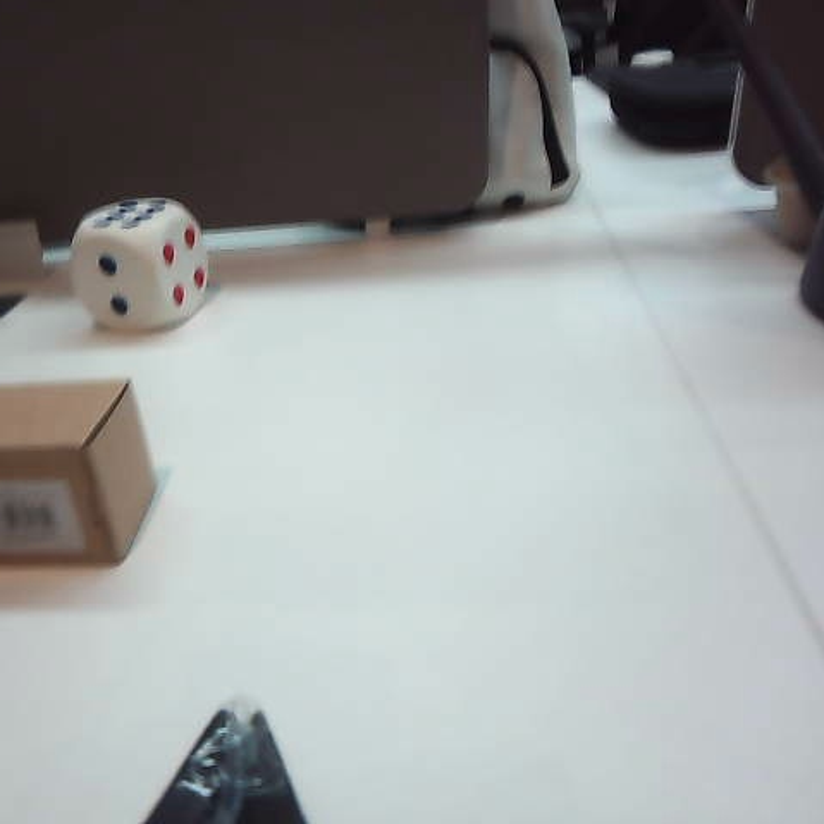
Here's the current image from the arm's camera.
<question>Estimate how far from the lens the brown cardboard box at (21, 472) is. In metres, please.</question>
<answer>0.356 m.</answer>
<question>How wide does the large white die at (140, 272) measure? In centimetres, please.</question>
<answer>10.6 cm.</answer>
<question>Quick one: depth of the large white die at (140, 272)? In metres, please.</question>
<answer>0.586 m.</answer>
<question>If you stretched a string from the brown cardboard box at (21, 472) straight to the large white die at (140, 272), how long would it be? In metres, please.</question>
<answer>0.265 m.</answer>
